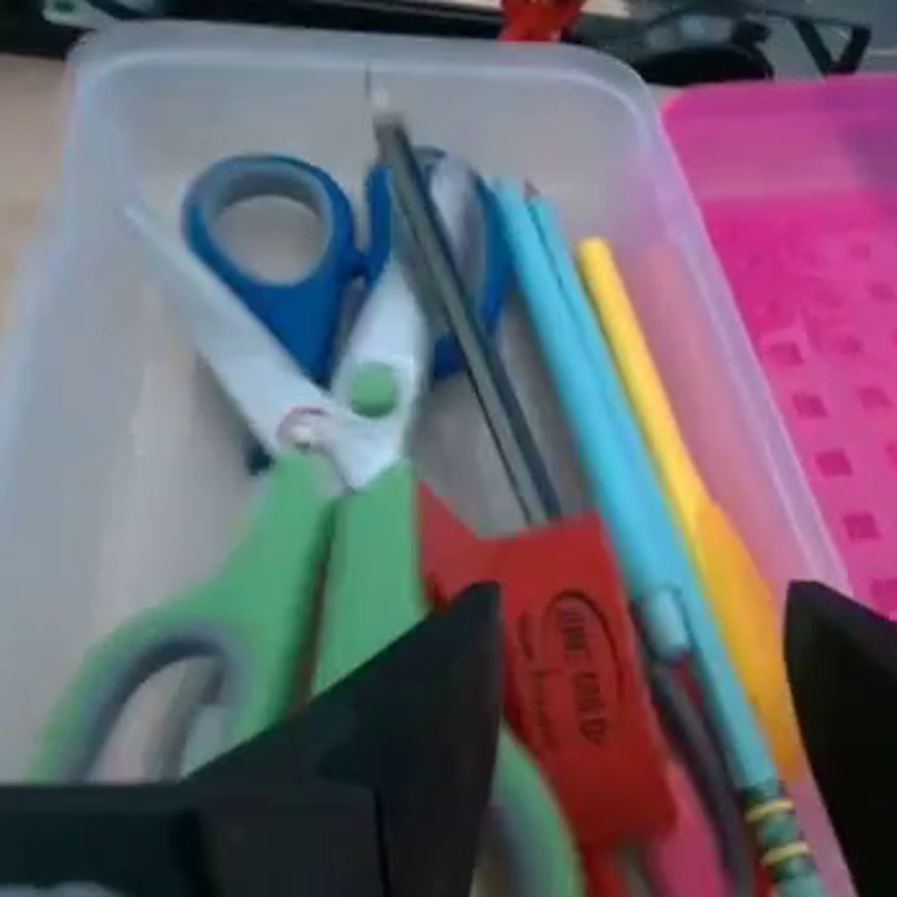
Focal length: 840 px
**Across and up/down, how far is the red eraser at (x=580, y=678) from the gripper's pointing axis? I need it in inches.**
left: 0.3, then down: 0.8

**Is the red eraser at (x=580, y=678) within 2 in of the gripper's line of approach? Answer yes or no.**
Yes

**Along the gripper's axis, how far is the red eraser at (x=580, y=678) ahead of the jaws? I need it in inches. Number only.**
0.5

